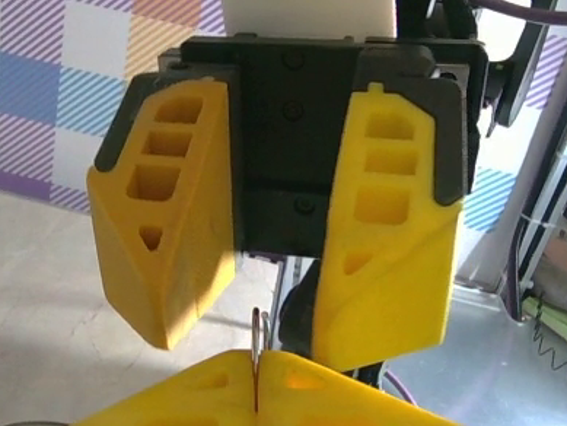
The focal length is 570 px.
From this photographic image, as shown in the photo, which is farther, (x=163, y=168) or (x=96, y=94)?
(x=96, y=94)

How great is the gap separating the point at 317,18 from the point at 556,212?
25.74 inches

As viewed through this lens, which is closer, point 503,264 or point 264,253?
point 264,253

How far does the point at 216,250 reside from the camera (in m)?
0.139

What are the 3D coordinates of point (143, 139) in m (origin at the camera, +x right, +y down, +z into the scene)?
(-0.031, -0.016, 0.125)

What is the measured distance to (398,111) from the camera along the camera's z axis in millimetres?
129

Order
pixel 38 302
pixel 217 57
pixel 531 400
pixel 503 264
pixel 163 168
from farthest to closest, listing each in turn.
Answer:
pixel 503 264 → pixel 531 400 → pixel 38 302 → pixel 217 57 → pixel 163 168

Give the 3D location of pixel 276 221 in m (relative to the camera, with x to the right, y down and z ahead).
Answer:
(-0.002, 0.002, 0.177)

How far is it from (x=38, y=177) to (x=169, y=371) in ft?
1.390

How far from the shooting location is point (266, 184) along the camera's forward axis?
0.174 m

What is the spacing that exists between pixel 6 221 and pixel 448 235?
2.226 feet

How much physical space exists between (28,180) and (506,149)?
0.657m

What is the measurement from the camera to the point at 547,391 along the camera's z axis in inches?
24.84

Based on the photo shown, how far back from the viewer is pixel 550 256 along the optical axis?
0.843 meters

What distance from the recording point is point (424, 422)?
72 millimetres

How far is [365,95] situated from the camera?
0.133m

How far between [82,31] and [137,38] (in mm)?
75

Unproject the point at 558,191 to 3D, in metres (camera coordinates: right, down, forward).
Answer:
(0.335, -0.027, 0.714)

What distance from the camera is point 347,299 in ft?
0.320

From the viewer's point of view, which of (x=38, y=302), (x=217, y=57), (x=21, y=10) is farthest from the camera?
(x=21, y=10)

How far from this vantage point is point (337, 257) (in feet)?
0.338

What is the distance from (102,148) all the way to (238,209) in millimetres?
49

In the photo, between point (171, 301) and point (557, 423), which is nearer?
point (171, 301)
